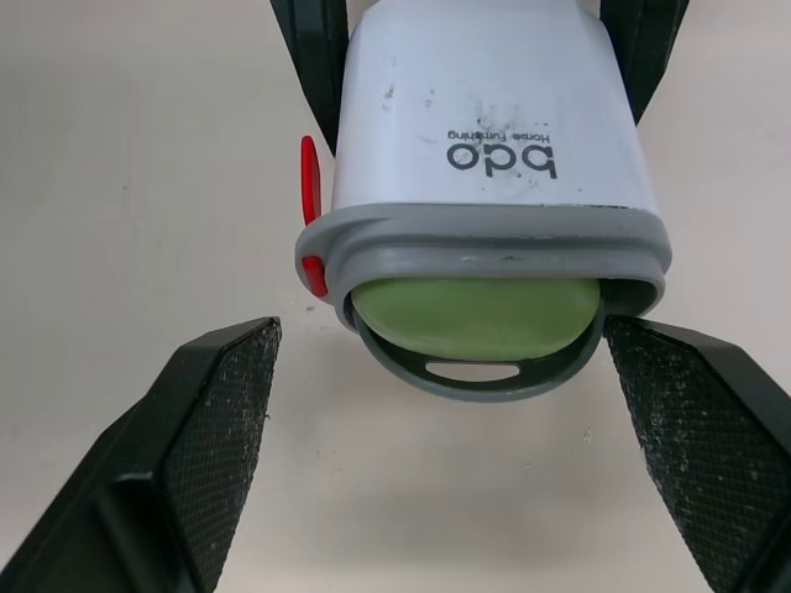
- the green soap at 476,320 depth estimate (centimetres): 8.7
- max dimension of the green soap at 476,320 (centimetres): 4.1
